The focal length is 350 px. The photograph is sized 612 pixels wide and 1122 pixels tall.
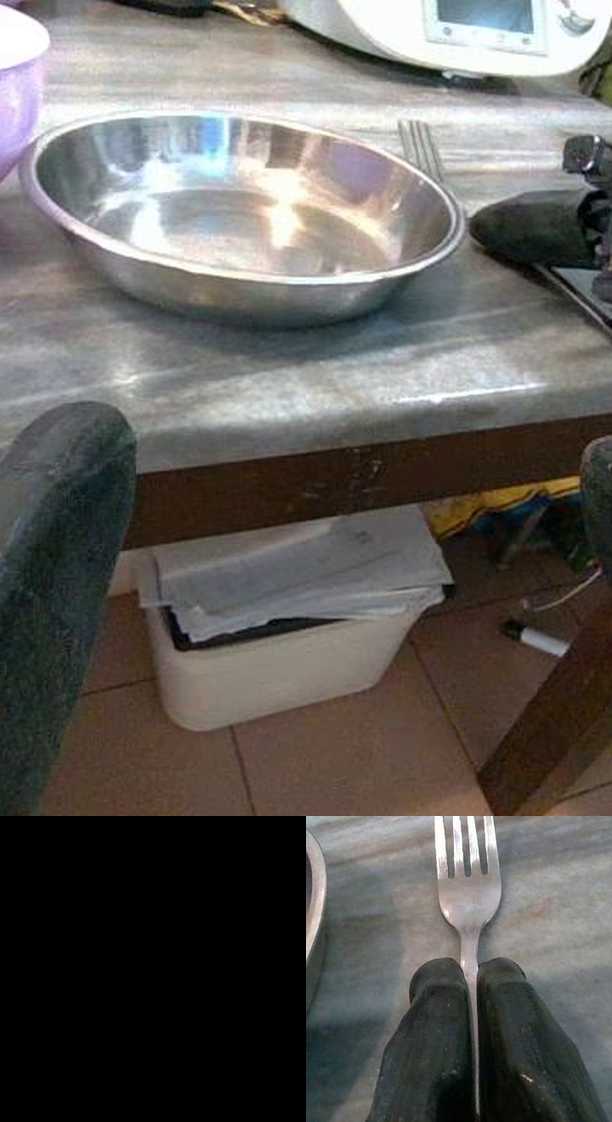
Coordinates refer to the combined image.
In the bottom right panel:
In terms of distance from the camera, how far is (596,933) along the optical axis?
102 mm

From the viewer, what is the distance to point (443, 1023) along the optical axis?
0.224ft

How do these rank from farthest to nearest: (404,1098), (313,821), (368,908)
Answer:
(313,821)
(368,908)
(404,1098)

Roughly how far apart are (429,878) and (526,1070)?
3.57 inches

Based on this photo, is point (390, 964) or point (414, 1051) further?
point (390, 964)

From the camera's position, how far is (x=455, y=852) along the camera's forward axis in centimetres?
14.0

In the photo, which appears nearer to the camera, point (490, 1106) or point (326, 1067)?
point (490, 1106)

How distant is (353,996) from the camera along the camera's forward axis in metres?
0.108

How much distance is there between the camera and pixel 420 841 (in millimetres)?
145

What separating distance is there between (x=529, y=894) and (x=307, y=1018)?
82 millimetres

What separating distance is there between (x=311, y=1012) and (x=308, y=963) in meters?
0.022

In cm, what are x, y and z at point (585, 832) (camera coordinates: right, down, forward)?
(4.5, -4.9, 12.5)

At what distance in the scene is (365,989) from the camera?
0.359 ft

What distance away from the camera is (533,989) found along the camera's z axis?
0.090 meters

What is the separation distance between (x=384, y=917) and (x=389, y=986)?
0.103 feet

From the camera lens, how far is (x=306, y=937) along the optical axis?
91 mm

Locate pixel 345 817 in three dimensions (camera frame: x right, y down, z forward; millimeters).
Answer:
(-60, -80, 174)

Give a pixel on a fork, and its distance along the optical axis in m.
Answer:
[464, 883], 0.128 m
